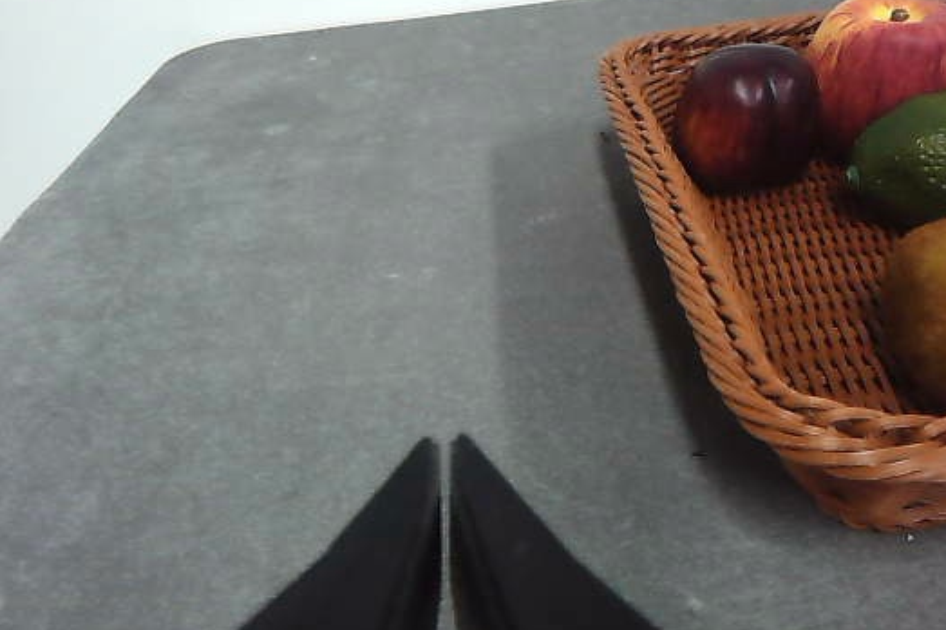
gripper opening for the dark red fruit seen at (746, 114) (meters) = 0.062
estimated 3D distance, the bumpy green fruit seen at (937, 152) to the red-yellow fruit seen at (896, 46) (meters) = 0.059
